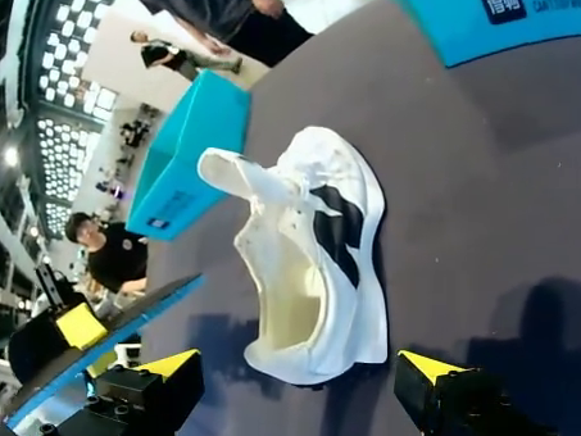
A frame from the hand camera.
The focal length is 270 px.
nearer the camera, the spot at pixel (467, 373) or the spot at pixel (226, 372): The spot at pixel (467, 373).
the spot at pixel (164, 350) depth: 0.577 metres.
the spot at pixel (184, 317) distance from viewpoint: 0.535 metres.
estimated depth of the spot at pixel (484, 158): 0.206 metres.
nearer of the spot at pixel (455, 400) and the spot at pixel (168, 176): The spot at pixel (455, 400).
the spot at pixel (226, 372)–the spot at pixel (168, 176) distance: 0.360 metres.
distance between the spot at pixel (467, 373) and the spot at pixel (455, 400): 0.017 metres.
